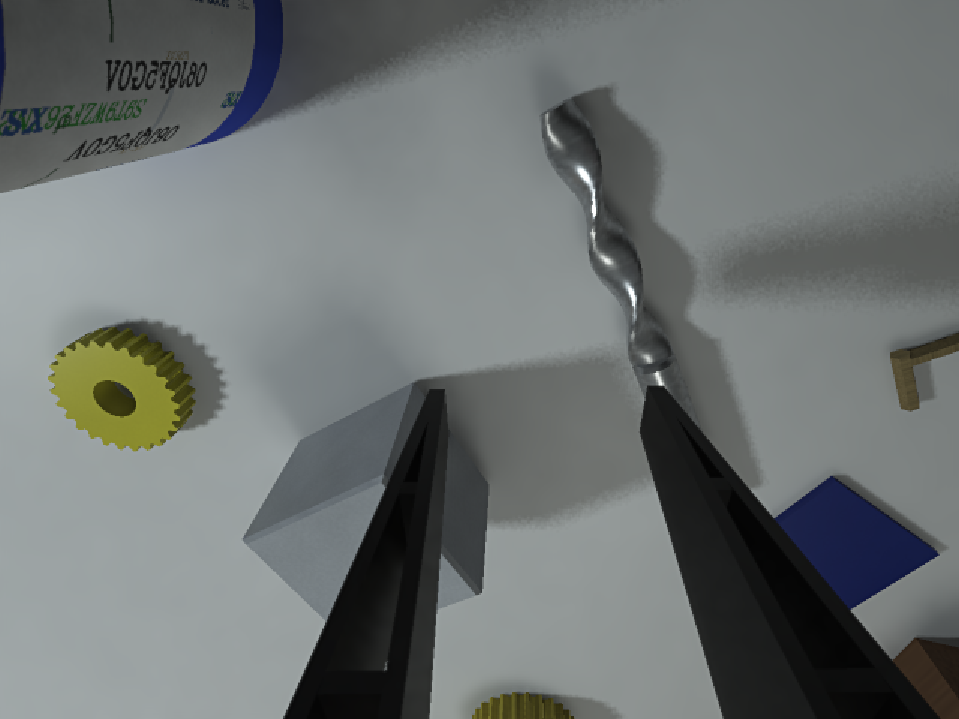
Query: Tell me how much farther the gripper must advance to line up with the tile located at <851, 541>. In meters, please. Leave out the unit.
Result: 0.030
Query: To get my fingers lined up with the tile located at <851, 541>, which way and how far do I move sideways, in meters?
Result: 0.105 right
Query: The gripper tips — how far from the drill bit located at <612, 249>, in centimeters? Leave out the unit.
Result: 4.6
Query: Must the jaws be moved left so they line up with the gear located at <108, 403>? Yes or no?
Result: yes
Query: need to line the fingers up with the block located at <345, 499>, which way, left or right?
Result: left
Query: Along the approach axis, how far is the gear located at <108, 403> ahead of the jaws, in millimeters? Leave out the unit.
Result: 42
